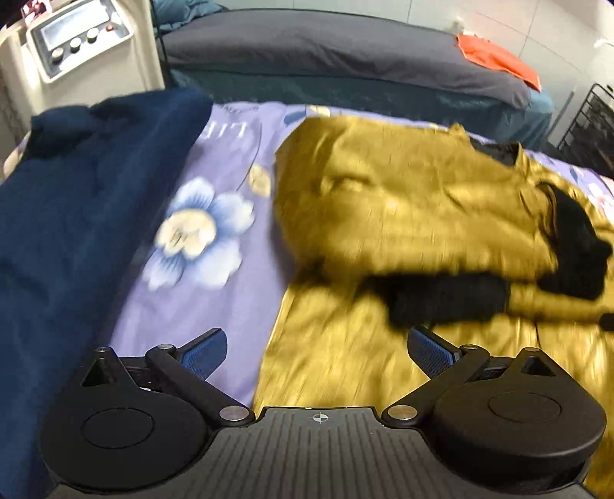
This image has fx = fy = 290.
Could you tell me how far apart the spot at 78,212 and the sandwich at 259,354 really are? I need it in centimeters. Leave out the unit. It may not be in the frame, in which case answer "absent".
absent
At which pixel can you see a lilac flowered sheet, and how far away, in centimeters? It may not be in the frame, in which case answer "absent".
230,161, 32.1 centimetres
